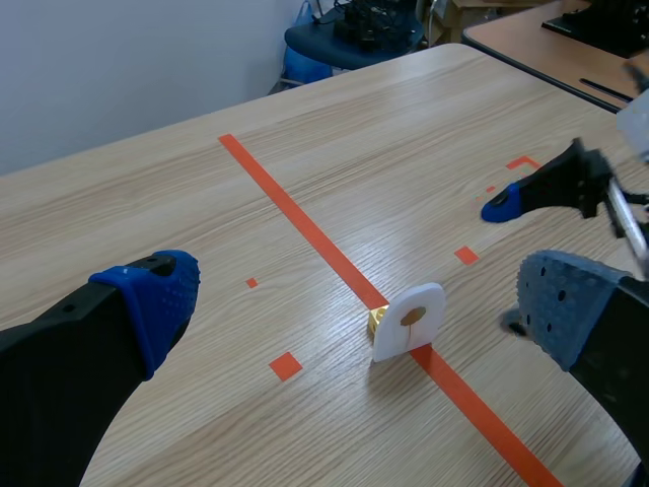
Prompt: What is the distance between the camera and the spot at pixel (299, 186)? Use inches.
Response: 18.4 in

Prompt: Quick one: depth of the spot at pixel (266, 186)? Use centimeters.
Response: 46.4 cm

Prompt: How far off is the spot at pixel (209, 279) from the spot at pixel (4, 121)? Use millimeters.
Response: 664 mm

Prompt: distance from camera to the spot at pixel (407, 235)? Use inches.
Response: 16.6 in

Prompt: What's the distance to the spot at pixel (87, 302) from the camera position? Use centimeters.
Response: 7.7 cm

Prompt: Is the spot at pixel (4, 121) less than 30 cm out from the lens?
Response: No

